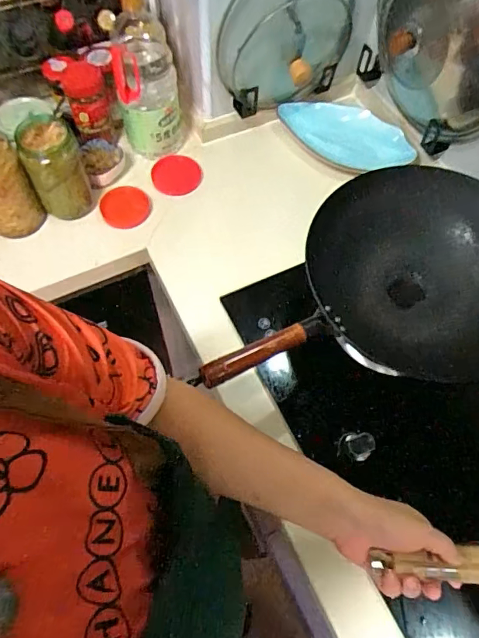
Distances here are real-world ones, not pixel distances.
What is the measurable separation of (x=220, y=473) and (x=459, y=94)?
30.39 inches

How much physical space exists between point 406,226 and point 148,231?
457 millimetres

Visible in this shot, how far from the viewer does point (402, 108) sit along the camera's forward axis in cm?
87.3

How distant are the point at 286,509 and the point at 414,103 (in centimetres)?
76.6

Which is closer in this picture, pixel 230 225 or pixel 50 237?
pixel 50 237

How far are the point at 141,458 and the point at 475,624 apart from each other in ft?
1.738

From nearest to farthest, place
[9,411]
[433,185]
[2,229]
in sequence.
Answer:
[9,411] → [433,185] → [2,229]

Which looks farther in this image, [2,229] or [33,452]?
[2,229]

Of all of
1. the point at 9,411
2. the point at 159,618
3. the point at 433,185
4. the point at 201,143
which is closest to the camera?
the point at 9,411

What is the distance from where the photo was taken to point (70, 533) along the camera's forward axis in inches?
11.16

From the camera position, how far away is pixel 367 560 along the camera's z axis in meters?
0.433

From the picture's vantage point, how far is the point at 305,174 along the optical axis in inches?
39.73

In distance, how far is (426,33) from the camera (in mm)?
787

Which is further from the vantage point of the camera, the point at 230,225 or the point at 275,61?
the point at 230,225

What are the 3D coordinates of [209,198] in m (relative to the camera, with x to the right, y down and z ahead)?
(-0.067, -0.273, 1.054)

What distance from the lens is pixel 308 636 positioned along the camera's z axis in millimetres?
1149

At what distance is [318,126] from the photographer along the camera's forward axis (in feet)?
3.171

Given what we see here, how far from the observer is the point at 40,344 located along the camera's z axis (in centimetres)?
31.9

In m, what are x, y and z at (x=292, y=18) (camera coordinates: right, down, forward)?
(0.090, -0.515, 0.799)

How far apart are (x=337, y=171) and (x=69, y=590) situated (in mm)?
909

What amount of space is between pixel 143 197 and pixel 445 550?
2.489 ft

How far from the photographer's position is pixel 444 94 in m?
0.825

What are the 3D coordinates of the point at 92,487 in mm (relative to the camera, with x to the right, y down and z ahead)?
(-98, 112, 308)
